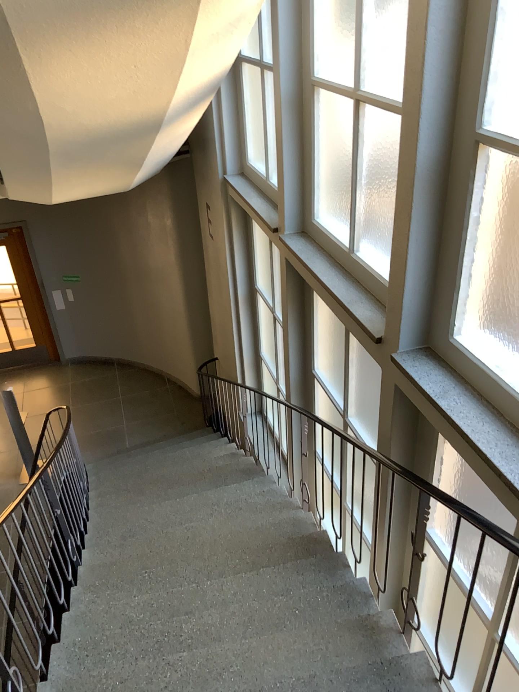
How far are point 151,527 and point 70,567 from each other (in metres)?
0.87

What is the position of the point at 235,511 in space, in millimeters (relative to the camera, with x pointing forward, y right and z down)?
(4426, -178, 1323)

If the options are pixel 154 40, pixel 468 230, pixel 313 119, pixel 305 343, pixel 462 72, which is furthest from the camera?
pixel 305 343

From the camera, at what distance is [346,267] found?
3.41 meters

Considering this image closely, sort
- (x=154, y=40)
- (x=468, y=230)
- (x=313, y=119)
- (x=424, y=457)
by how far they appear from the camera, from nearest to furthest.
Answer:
1. (x=468, y=230)
2. (x=154, y=40)
3. (x=424, y=457)
4. (x=313, y=119)

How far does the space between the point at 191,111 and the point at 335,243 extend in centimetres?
139

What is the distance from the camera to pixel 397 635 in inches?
99.2

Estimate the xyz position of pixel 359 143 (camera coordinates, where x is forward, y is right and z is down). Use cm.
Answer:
(304, 53, -103)

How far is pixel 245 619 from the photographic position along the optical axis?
2.84 metres

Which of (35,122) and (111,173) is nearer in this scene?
(35,122)

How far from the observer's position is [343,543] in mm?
3396

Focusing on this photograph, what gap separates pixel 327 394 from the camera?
428cm

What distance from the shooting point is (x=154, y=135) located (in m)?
4.14

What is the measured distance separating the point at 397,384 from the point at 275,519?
1814mm

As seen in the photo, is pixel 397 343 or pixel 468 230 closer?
pixel 468 230

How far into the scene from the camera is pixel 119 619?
2.98 meters

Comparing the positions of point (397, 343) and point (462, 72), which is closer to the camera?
point (462, 72)

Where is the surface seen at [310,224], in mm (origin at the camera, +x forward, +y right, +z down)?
(3939, 359, -780)

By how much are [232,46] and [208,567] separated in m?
3.02

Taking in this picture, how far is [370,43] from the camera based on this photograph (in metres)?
2.75

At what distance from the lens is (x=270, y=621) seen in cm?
280

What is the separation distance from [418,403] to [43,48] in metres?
2.29

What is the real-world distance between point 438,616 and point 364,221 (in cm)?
193
